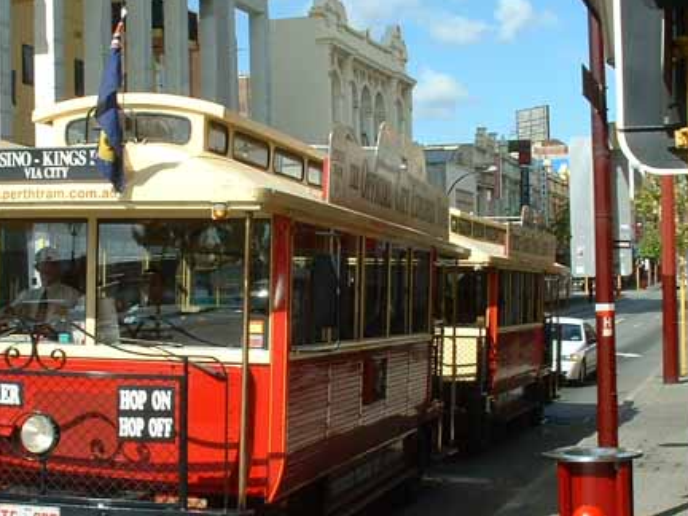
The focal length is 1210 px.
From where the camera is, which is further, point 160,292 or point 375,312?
point 375,312

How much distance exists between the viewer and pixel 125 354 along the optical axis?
770 cm

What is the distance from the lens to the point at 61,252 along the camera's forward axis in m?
7.94

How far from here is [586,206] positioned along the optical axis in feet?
31.8

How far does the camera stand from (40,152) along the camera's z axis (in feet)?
25.1

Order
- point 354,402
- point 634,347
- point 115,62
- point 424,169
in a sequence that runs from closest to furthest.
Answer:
1. point 115,62
2. point 354,402
3. point 424,169
4. point 634,347

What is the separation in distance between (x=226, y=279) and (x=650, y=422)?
13.4 metres

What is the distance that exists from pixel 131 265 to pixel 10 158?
40.7 inches

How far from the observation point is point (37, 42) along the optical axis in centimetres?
2807

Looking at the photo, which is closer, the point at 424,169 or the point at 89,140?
the point at 89,140

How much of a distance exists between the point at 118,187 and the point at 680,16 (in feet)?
14.2

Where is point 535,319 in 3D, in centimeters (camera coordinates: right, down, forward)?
(307, 99, 1956)

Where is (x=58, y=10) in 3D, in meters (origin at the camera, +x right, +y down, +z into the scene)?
(-6.60, -5.71, 27.97)

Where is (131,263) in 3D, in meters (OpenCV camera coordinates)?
(-1.38, 0.04, 7.80)

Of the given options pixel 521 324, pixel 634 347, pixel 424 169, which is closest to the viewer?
pixel 424 169

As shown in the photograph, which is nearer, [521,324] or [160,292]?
[160,292]

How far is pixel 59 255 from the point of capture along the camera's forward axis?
7.94m

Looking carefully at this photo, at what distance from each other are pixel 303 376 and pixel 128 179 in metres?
1.73

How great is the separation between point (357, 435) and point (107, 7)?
74.5ft

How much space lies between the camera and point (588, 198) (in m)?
9.69

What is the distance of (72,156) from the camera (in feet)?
24.9

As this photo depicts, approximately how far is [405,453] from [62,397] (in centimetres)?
501

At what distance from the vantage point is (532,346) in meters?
19.2
